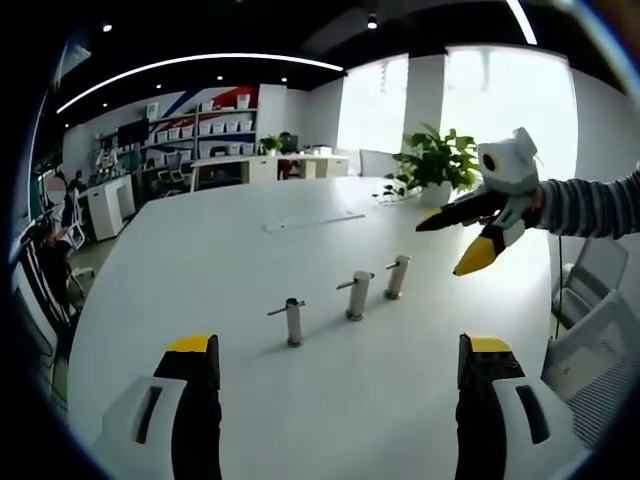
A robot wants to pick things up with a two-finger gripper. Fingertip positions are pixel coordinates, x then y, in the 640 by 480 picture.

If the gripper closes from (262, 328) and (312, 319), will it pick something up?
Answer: Yes

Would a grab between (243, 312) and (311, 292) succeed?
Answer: No

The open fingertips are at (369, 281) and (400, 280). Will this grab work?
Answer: No

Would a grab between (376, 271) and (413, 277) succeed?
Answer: Yes

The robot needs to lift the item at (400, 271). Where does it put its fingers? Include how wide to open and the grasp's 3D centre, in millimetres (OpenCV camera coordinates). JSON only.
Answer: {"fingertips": [[380, 275], [409, 275]], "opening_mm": 46, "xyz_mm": [88, 44, 294]}

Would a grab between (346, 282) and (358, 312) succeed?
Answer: Yes

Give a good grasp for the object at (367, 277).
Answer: [[330, 308], [371, 290]]

